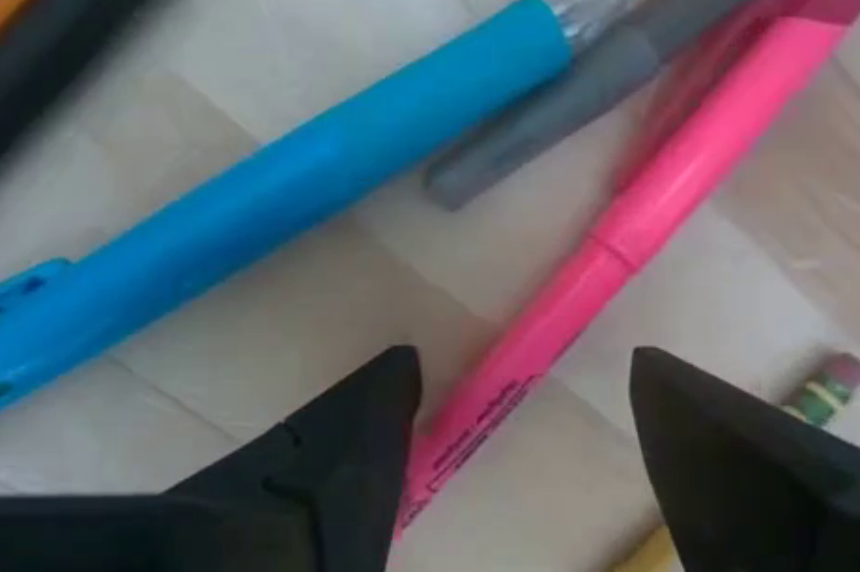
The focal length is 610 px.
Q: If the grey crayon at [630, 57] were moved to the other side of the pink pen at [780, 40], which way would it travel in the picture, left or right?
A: right
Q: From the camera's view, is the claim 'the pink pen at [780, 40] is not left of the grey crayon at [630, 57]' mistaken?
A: no
